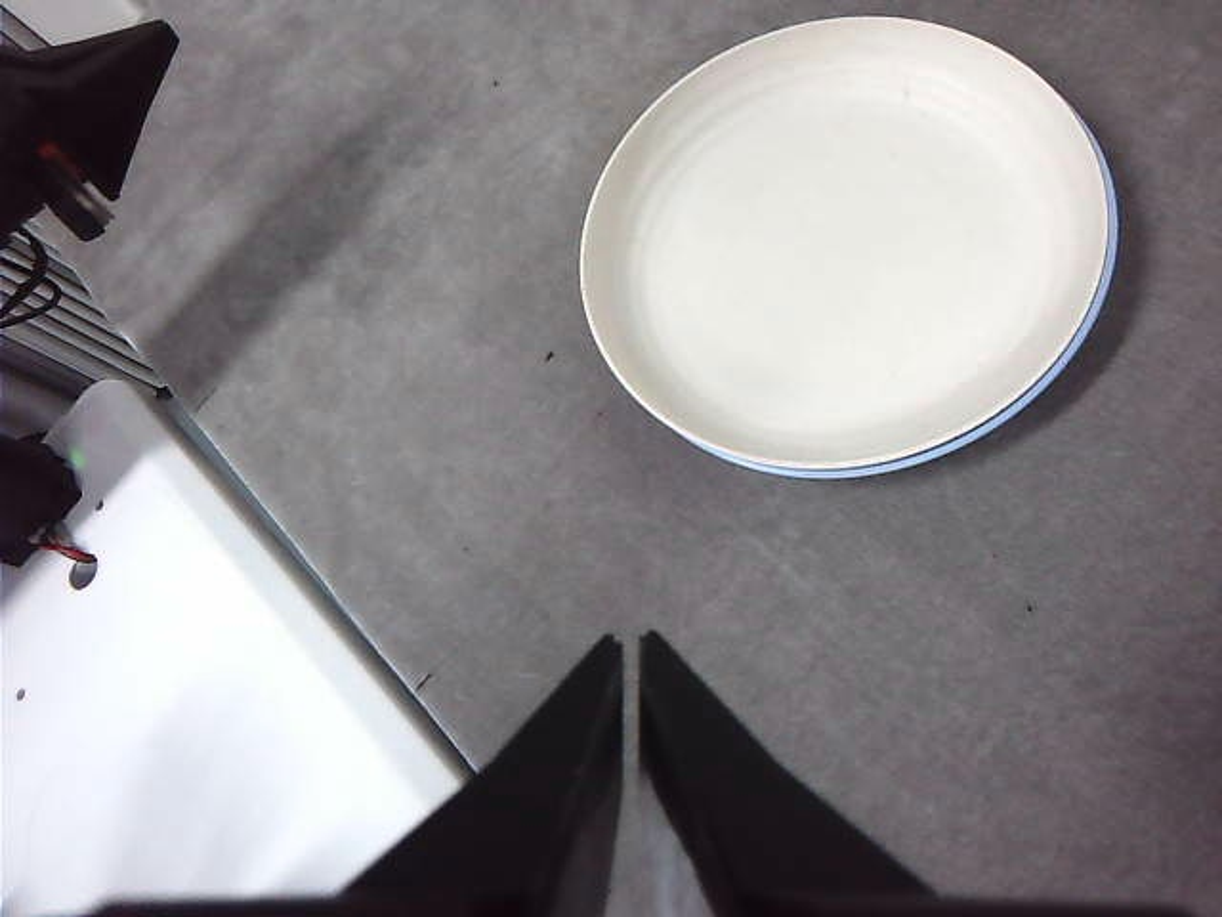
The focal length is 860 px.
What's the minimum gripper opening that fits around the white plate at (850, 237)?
200mm

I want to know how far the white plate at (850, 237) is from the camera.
368mm

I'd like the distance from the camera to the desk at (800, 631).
327mm

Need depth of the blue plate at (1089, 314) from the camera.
301mm

